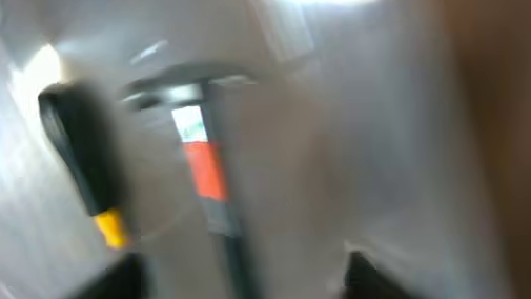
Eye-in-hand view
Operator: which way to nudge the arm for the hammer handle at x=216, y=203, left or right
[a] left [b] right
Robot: [a] left
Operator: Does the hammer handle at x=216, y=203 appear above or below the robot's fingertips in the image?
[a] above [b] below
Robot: [a] above
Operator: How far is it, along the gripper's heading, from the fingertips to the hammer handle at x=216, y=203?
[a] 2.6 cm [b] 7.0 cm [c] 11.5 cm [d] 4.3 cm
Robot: [c] 11.5 cm
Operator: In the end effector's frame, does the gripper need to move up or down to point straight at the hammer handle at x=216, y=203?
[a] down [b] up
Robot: [a] down
